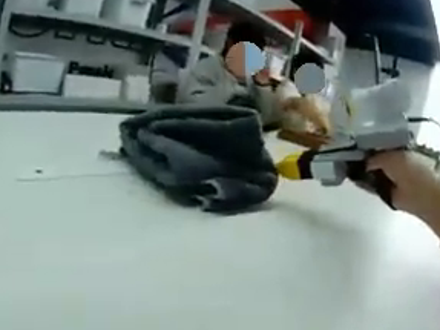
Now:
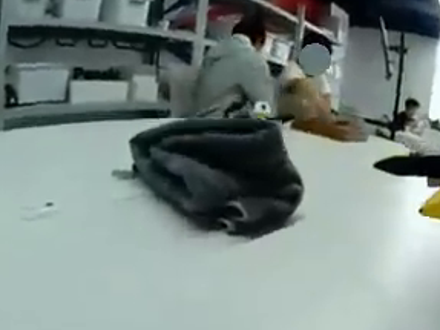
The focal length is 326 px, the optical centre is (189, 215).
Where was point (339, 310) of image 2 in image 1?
[302, 279]
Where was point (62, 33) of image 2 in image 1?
[62, 26]
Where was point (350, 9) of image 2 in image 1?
[347, 31]
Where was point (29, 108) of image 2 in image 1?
[23, 96]
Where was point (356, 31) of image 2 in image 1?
[351, 53]
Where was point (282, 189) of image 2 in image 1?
[257, 175]
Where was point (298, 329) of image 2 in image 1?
[261, 287]
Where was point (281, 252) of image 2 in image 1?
[251, 229]
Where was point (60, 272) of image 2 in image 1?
[45, 223]
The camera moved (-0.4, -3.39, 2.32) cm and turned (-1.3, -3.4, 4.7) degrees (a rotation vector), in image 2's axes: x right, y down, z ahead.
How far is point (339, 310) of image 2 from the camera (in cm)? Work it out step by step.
Match in image 1: (302, 279)
Lens distortion: too large to triangulate
Depth ~ 21.7 cm
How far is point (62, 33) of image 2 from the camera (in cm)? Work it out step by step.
Match in image 1: (62, 26)
Lens distortion: too large to triangulate
Depth ~ 214.4 cm
